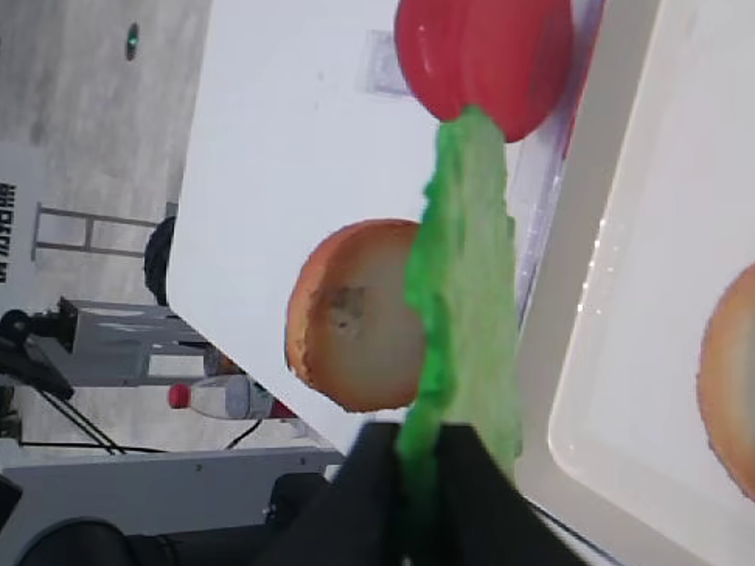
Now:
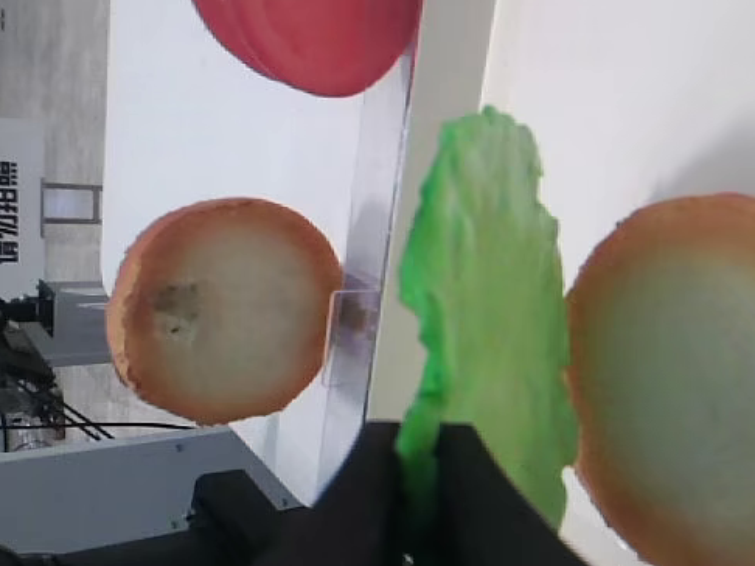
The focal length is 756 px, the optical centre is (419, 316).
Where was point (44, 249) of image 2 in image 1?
[33, 272]
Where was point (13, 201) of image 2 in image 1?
[7, 222]
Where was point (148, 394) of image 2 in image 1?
[314, 379]
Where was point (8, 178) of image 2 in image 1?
[5, 199]
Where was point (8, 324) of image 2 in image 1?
[28, 337]
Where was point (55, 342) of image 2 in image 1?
[72, 359]
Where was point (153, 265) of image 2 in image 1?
[335, 267]
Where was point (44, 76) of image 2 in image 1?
[38, 104]
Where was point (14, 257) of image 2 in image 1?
[2, 277]
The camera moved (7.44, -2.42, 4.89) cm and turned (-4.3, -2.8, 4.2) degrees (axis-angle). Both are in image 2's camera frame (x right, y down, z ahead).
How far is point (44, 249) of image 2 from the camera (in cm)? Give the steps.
In image 1: (33, 272)
Lens distortion: small
Without the rotation = (33, 272) rotated by (4.3, 2.8, -4.2) degrees = (72, 243)
Disparity in x = 72 − 44 = 28 px
Pixels from centre = 72 − 419 = -347 px
Depth = (focal length × move right − pixels from centre × move ahead) / disparity = (756 × 7.44 − (-347) × 4.89) / 28 = (5624.64 − (-1696.83)) / 28 = 7321.47 / 28 = 261.5 cm
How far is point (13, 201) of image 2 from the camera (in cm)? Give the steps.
In image 1: (7, 222)
Lens distortion: small
Without the rotation = (7, 222) rotated by (4.3, 2.8, -4.2) degrees = (42, 196)
Disparity in x = 42 − 13 = 29 px
Pixels from centre = 42 − 419 = -377 px
Depth = (focal length × move right − pixels from centre × move ahead) / disparity = (756 × 7.44 − (-377) × 4.89) / 29 = (5624.64 − (-1843.53)) / 29 = 7468.17 / 29 = 257.5 cm
